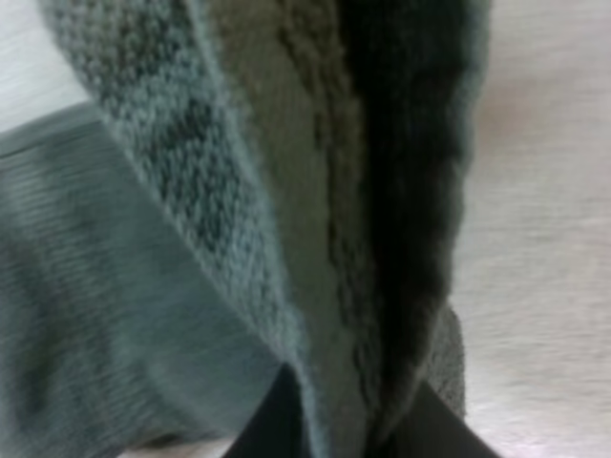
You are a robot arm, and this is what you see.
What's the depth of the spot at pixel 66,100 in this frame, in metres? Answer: about 0.201 metres
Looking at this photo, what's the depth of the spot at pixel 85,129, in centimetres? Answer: about 19.7 centimetres
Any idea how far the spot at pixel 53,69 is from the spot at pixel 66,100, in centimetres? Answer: about 1.6 centimetres
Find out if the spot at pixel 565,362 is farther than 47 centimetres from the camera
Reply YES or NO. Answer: NO
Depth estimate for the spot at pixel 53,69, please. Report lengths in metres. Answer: about 0.208 metres
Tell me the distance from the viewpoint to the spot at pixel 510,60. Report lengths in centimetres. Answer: about 17.5 centimetres
